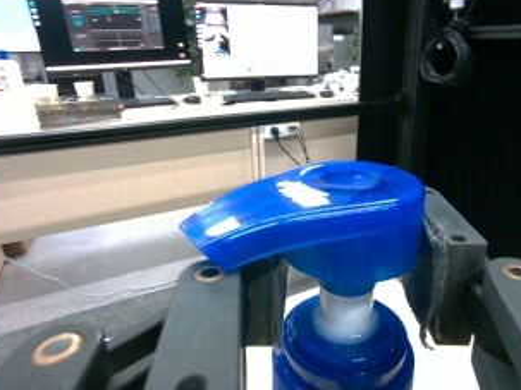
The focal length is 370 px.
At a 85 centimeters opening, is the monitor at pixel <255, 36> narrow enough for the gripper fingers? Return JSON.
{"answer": true}

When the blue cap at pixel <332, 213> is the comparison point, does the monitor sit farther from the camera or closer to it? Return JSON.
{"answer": "farther"}

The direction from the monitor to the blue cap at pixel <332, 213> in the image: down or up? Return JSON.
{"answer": "down"}

